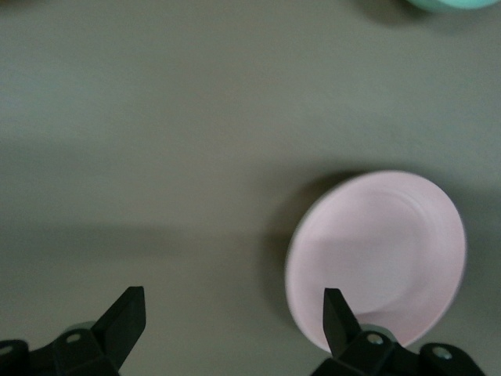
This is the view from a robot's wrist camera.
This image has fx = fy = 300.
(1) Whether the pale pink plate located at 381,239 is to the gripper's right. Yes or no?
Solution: yes
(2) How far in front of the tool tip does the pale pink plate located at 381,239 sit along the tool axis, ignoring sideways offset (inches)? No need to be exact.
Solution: 6
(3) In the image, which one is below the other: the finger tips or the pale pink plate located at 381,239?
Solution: the finger tips
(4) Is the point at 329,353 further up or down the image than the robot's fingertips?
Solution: down
